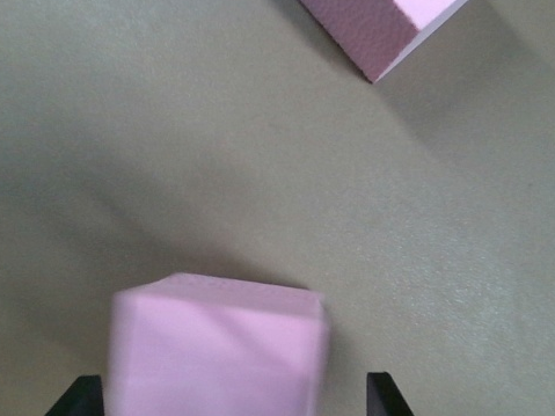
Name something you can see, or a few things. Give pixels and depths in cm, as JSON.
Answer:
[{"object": "pink block", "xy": [217, 382], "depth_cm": 12.8}]

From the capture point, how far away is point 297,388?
129 millimetres

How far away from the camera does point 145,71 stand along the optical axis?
190 millimetres

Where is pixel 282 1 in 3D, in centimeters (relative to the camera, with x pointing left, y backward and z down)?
(-0.2, -19.2, -8.8)

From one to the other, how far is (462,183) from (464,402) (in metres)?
0.09

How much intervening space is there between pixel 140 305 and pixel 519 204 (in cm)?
16.0

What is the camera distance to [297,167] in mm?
192

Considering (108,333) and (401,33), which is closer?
(401,33)

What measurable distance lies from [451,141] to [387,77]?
39 mm

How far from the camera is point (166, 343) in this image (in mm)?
129

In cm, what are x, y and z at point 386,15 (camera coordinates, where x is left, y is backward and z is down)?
(-3.5, -14.7, -6.2)

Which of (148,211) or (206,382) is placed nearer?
(206,382)

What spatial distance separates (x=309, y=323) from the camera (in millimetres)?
131

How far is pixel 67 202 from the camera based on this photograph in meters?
0.19

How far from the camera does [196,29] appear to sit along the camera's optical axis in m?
0.19

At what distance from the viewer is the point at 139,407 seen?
5.02 inches

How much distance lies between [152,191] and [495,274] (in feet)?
0.49
